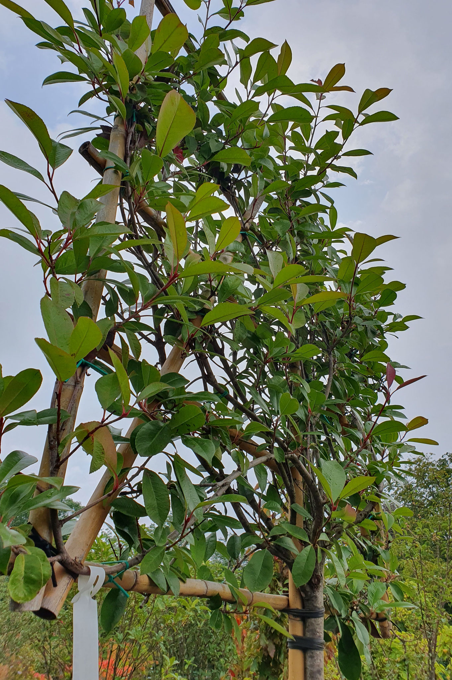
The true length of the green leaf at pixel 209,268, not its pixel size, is 9.1 cm.
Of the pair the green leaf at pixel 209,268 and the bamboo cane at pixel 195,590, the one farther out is the bamboo cane.
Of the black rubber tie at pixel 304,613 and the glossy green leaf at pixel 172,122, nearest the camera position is the glossy green leaf.
